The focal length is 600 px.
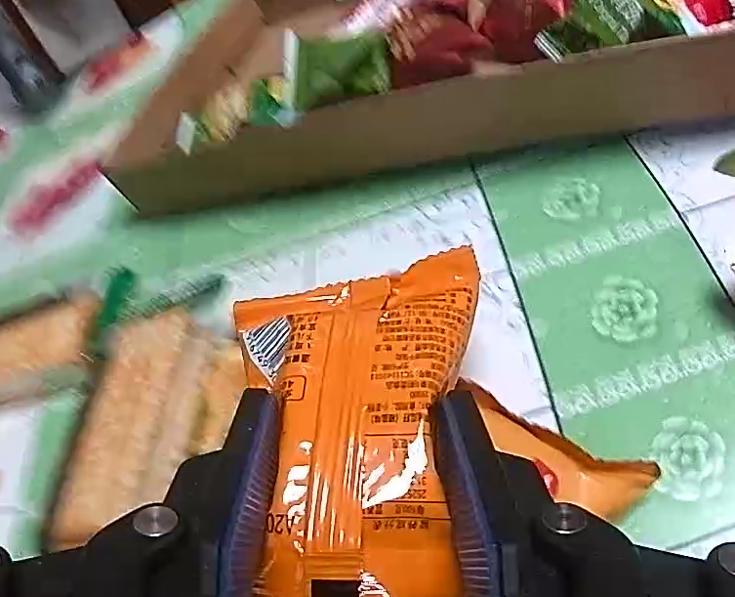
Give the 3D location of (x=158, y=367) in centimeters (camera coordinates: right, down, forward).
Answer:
(-6.3, 2.2, 17.3)

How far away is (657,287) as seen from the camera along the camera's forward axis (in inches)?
6.26

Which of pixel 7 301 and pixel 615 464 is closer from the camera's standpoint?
pixel 615 464

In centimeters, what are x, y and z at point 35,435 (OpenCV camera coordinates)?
(-13.6, 5.9, 21.7)

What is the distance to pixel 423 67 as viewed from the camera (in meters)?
0.225

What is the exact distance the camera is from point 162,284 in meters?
0.248

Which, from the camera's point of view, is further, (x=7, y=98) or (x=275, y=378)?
(x=7, y=98)

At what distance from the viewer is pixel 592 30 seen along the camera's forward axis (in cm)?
18.7

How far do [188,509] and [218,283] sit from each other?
15.8 cm

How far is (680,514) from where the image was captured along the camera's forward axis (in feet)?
0.391

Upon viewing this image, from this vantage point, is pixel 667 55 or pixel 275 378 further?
pixel 667 55

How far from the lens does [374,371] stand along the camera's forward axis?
0.400ft

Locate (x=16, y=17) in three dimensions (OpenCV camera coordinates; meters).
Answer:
(-0.862, -0.673, 1.168)

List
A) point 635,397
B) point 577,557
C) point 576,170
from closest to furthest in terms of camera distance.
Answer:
1. point 577,557
2. point 635,397
3. point 576,170

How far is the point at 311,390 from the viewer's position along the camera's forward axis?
120 mm

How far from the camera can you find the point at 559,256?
0.180m

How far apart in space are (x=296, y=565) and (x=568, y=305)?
109 mm

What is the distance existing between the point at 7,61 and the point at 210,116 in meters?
0.346

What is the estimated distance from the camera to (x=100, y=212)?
317mm

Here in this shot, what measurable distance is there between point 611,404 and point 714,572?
0.079m

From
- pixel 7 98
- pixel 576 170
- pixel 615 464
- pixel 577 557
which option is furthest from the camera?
pixel 7 98

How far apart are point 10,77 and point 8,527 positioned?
1.516 feet

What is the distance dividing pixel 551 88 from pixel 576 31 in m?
0.035
